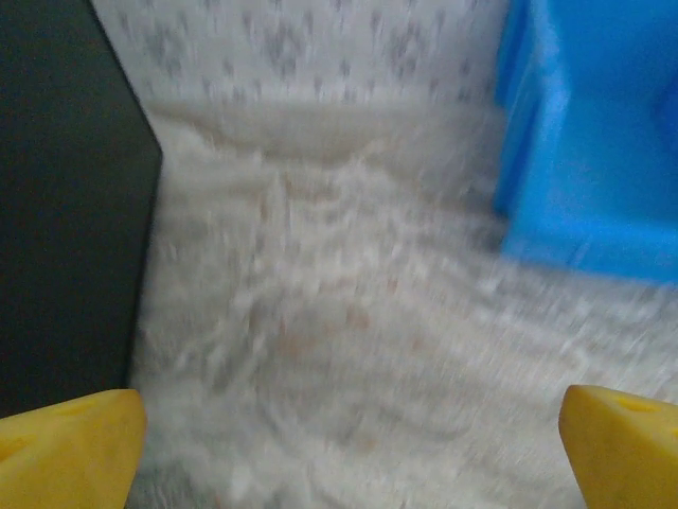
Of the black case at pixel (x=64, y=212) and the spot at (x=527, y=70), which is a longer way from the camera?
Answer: The spot at (x=527, y=70), I'd say.
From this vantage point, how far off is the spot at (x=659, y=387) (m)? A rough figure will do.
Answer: It's about 0.23 m away.
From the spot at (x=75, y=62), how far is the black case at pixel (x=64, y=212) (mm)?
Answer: It's about 87 mm.
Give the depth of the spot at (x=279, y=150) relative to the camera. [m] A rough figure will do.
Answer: 0.36 m.
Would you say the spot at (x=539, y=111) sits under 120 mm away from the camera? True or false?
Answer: false
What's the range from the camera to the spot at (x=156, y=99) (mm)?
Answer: About 427 mm from the camera.
